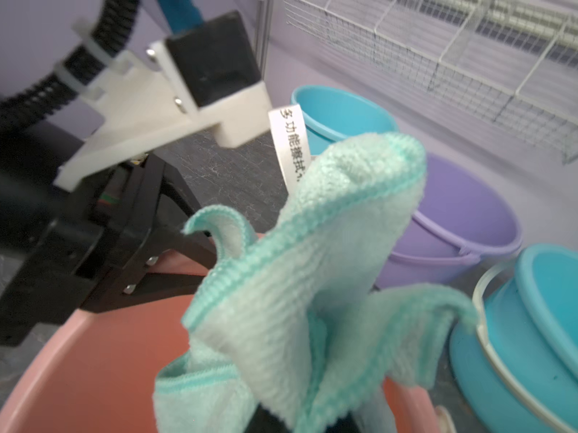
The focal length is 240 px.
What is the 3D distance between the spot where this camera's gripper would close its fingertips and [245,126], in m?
0.089

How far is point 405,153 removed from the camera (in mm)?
61

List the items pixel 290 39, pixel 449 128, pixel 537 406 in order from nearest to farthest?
1. pixel 537 406
2. pixel 449 128
3. pixel 290 39

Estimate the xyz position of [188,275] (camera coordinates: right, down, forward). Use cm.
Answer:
(-6.1, 3.3, 15.1)

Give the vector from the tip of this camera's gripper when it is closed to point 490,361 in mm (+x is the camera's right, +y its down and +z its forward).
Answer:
(224, 107, 180)

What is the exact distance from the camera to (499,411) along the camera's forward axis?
286 mm

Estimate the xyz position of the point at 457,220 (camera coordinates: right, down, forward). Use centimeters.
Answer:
(28.8, 0.6, 40.5)

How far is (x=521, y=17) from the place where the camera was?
1.217 ft

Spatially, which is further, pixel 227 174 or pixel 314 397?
pixel 227 174

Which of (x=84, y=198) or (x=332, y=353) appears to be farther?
(x=84, y=198)

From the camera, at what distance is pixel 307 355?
0.207 ft

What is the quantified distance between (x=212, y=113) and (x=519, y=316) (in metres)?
0.361

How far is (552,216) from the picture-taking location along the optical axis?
450 millimetres

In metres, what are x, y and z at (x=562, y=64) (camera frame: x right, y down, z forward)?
(0.438, -0.227, 0.368)

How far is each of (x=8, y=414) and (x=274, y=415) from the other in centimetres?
16.6

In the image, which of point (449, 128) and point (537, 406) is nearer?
point (537, 406)

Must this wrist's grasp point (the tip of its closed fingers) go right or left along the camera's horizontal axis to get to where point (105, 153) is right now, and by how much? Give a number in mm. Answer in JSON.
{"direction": "left", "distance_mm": 84}

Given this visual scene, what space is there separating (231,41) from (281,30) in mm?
724

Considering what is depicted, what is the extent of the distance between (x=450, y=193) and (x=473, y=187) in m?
0.034

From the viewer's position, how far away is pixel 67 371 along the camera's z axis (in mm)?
148

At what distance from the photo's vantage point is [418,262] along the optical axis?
11.87 inches

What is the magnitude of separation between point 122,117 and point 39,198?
0.042 metres

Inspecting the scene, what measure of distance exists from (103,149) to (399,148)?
11.3 cm

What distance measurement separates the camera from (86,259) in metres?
0.103

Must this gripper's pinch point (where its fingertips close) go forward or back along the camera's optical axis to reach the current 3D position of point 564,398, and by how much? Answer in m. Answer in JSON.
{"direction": "forward", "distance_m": 0.126}

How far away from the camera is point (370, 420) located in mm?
62

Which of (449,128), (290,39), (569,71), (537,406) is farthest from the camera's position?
(290,39)
